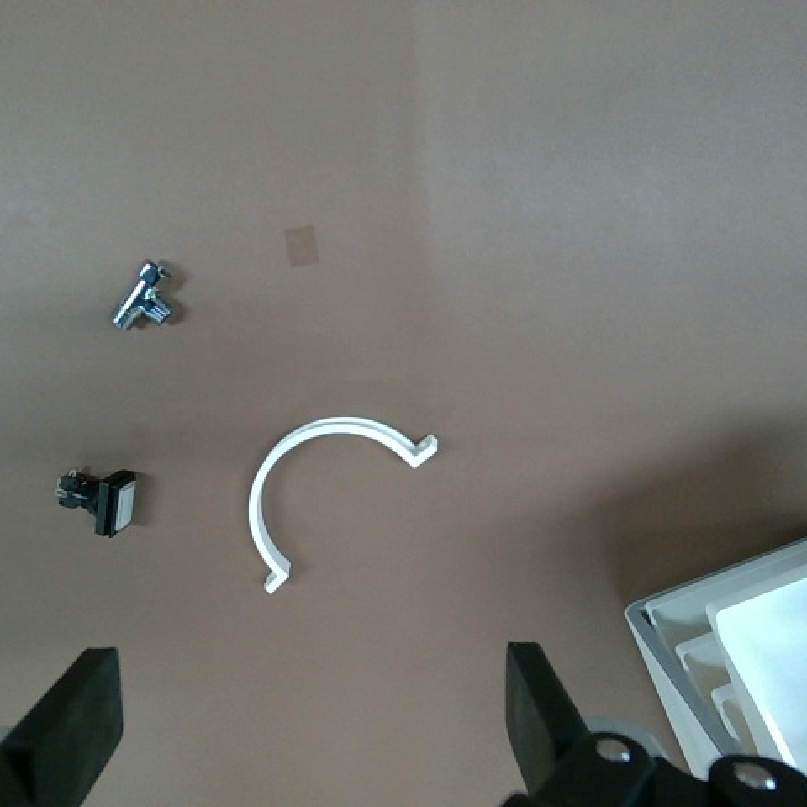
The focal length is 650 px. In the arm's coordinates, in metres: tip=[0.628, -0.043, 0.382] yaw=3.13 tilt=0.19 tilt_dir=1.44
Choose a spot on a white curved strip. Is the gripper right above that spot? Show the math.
White curved strip: at (274, 466)
Where the gripper would land: (355, 356)
Offset right in the picture ~ -0.071 m
Offset up in the picture ~ -0.095 m
Picture right, in the arm's axes = (cos(yaw), sin(yaw)) = (cos(3.13), sin(3.13)) = (-1.000, 0.012)
Picture up, in the arm's axes = (-sin(yaw), cos(yaw)) = (-0.012, -1.000)
Move = offset right * picture right + offset up * picture up = -0.071 * (-1.000, 0.012) + (-0.095) * (-0.012, -1.000) = (0.072, 0.094) m
Target = tip + move = (0.628, -0.043) + (0.072, 0.094) = (0.700, 0.051) m
Distance to move = sqrt(0.072**2 + 0.094**2) = 0.118 m
Lined up (within 0.02 m)? 0.118 >= 0.02, so no
